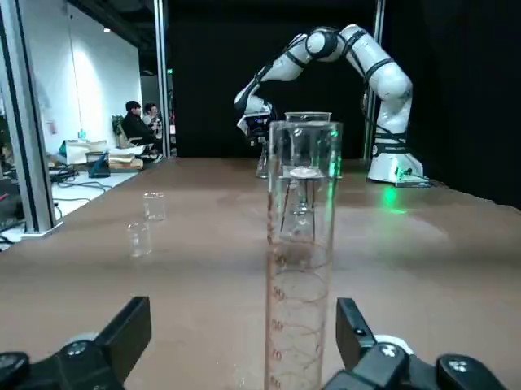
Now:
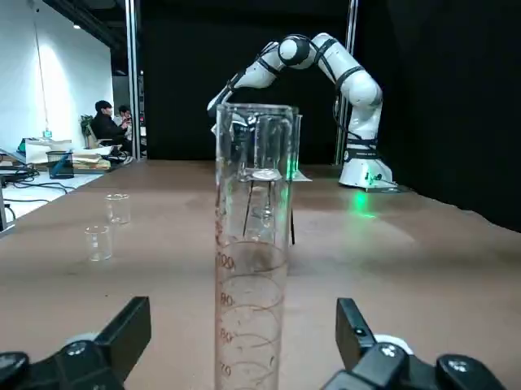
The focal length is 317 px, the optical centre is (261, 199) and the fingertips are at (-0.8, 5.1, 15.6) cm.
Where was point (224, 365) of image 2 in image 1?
[275, 350]
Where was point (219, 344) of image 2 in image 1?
[270, 333]
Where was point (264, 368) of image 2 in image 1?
[311, 354]
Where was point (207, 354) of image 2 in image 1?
[254, 342]
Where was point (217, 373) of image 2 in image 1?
[268, 358]
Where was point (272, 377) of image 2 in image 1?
[317, 363]
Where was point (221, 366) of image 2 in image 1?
[273, 351]
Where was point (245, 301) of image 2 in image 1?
[293, 295]
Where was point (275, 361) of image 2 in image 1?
[320, 349]
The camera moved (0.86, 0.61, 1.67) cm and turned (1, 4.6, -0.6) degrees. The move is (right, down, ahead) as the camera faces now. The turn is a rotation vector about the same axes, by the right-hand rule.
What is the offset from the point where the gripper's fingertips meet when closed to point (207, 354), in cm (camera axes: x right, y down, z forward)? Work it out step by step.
In image 1: (254, 342)
Lens distortion: small, but the parallax is too slight for a reliable depth
Depth ≈ 31.9 cm
Right of the camera ≈ -5.5 cm
Down from the camera ≈ 15.8 cm
From the fingertips = (right, down, depth) - fingertips = (-5.5, 15.8, 31.9) - (-0.8, 5.1, 15.6) = (-4.7, 10.7, 16.3) cm
Would the fingertips close on that exact spot? no
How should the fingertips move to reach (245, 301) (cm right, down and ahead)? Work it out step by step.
In image 1: (293, 295)
Lens distortion: small
Corrected for the turn = (293, 295) rotated by (-1, -4.6, 0.6) degrees = (267, 301)
Shift in x = 267 - 245 = 22 px
Pixels from centre = 267 - 261 = 6 px
Depth = (focal length · move right - pixels from centre · move ahead) / shift = (317 · 0.86 - 6 · 1.67) / 22 = (272.62 - 10.02) / 22 = 262.6 / 22 = 11.9 cm
Right of the camera = (x - centre x) · depth / focal length = (245 - 261) · 11.9 / 317 = -0.6 cm
Down from the camera = (y - centre y) · depth / focal length = (301 - 199) · 11.9 / 317 = 3.8 cm
From the fingertips = (right, down, depth) - fingertips = (-0.6, 3.8, 11.9) - (-0.8, 5.1, 15.6) = (0.2, -1.3, -3.7) cm
Would the fingertips close on that exact spot? maybe
